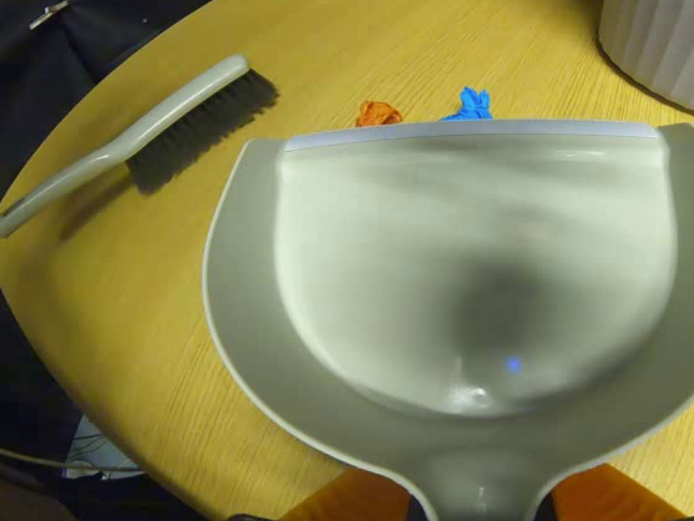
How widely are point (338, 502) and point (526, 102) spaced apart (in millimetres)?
295

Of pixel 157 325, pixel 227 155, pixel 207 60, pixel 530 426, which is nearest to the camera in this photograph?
pixel 530 426

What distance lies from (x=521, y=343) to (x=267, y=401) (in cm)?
10.2

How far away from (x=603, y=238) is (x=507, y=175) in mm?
52

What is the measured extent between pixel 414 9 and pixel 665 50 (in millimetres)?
288

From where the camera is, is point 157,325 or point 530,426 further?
point 157,325

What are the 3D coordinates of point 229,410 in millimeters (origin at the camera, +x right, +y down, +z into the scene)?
(-72, 93, 207)

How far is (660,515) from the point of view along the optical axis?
0.057 metres

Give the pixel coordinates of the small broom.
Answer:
[147,135]

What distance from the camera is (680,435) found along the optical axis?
0.411 ft

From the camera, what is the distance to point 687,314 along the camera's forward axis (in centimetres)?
10.8

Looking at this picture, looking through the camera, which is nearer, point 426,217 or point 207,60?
point 426,217

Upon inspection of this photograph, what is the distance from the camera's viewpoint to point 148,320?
253 millimetres

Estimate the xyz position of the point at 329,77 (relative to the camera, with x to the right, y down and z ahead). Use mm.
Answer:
(-27, -182, 325)

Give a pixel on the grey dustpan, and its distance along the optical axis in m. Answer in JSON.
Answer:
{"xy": [477, 266], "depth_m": 0.161}

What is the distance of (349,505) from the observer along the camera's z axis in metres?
0.096

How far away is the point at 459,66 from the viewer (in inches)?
11.44

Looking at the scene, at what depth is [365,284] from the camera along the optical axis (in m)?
0.175

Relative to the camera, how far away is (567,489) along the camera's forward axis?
0.084 meters
